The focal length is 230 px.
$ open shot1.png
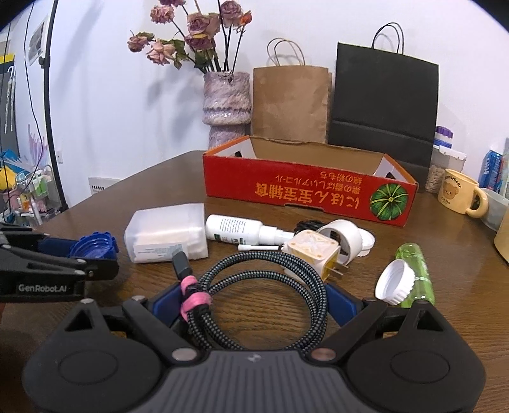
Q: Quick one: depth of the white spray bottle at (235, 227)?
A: 0.251 m
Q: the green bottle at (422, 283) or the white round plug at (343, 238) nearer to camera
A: The green bottle
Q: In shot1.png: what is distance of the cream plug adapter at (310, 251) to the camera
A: 0.202 m
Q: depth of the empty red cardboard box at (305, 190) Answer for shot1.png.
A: 0.331 m
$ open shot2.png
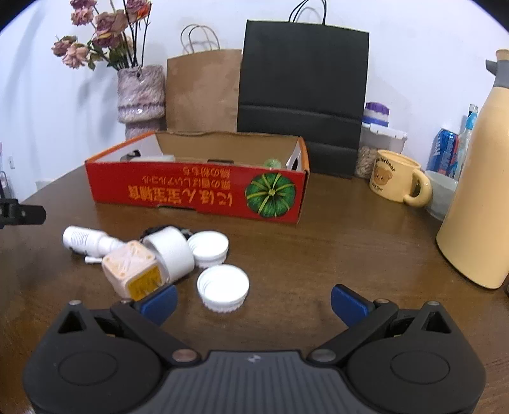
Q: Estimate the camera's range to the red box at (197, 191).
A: 0.286 m
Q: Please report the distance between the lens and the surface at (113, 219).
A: 0.282 m
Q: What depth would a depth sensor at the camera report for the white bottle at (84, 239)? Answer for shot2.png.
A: 0.201 m
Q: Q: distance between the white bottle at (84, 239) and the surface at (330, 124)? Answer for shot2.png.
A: 0.450 m
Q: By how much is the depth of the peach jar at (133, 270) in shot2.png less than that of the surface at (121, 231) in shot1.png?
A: 0.123 m
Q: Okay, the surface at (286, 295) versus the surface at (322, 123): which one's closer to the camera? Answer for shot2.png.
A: The surface at (286, 295)
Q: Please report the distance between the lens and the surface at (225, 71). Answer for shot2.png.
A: 0.449 m
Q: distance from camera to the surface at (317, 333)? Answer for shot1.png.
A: 0.116 m
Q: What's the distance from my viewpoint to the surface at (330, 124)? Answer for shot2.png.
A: 0.421 m
